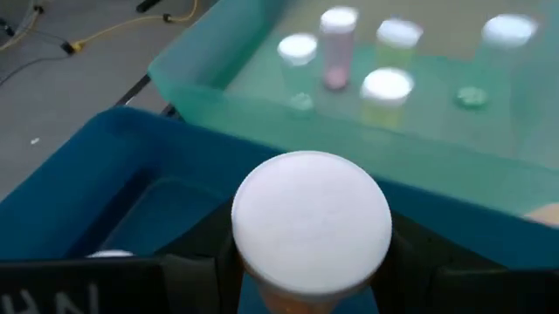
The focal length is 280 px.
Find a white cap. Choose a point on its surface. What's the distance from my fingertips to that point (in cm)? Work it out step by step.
Where the fingertips would meet: at (308, 209), depth ≈ 11.0 cm
White cap: at (311, 218), depth ≈ 7.6 cm
Forward = object depth − fingertip depth = 7.6 − 11.0 = -3.4 cm
Right of the fingertips ≈ -0.2 cm
Down from the fingertips ≈ -0.3 cm
Straight-line distance = √(forward² + right² + down²) = √((-3.4)² + (-0.2)² + (-0.3)²) = 3.4 cm
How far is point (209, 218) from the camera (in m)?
0.082
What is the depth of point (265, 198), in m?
0.080
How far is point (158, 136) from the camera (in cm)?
18.2
